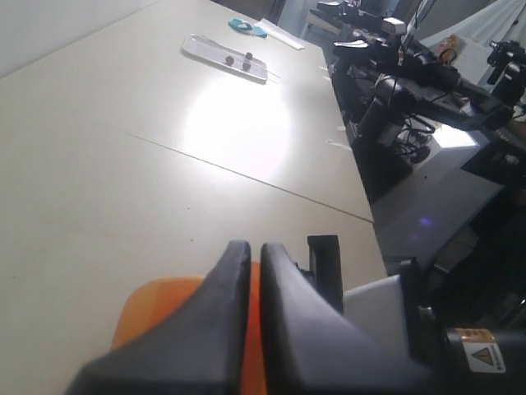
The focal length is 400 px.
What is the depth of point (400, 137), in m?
1.36
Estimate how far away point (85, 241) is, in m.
0.52
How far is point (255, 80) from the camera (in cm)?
131.3
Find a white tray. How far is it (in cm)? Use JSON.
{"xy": [200, 47], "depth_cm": 134.9}
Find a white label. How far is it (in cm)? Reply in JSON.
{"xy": [485, 357], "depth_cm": 21.3}
